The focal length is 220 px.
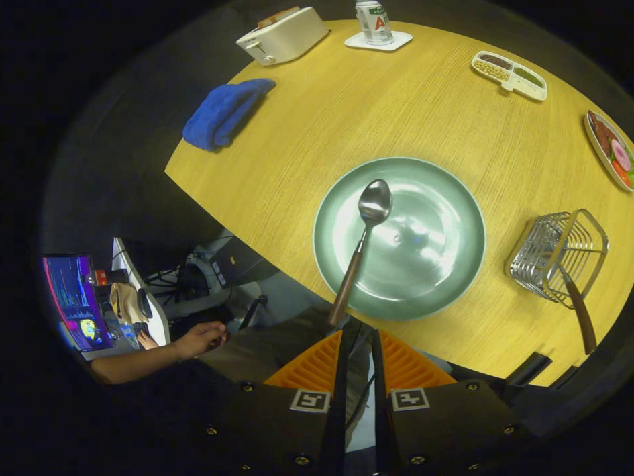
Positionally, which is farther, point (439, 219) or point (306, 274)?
point (306, 274)

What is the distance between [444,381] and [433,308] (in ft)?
0.58

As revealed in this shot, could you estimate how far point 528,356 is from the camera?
0.17 metres

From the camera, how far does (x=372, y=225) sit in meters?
0.27

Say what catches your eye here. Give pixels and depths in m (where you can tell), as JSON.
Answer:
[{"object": "round green plate", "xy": [445, 199], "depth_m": 0.235}, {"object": "divided snack tray", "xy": [509, 74]}, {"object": "blue cloth", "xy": [223, 111], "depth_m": 0.309}, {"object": "coaster", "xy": [398, 40]}, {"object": "screen", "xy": [72, 299]}, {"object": "spoon", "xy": [364, 232], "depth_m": 0.269}]

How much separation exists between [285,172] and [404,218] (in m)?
0.20

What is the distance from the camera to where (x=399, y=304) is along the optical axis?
0.818ft

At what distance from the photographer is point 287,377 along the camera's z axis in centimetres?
8.6

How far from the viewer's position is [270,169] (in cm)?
35.3

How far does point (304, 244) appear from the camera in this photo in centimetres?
32.5

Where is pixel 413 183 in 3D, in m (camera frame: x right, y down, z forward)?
(0.119, -0.081, 0.252)

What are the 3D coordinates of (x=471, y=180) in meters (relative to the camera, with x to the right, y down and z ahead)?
(0.197, -0.091, 0.228)

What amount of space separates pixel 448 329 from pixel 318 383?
25.3 cm

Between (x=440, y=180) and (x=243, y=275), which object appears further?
(x=243, y=275)

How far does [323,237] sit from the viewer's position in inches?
11.19

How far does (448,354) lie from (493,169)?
316 millimetres

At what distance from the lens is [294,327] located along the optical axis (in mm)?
539

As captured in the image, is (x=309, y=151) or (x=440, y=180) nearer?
(x=440, y=180)
